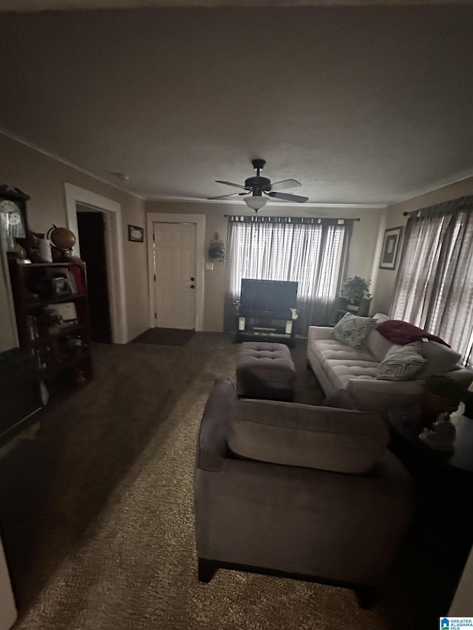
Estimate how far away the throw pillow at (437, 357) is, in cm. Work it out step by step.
Edges: (422, 355), (460, 355)
Physical size ≈ 30.7 cm
Size in the image = 460 − 422 = 38 px
Focal length ≈ 250 px
Depth = focal length × physical size ÷ size in the image = 250 × 30.7 ÷ 38 = 202.0 cm
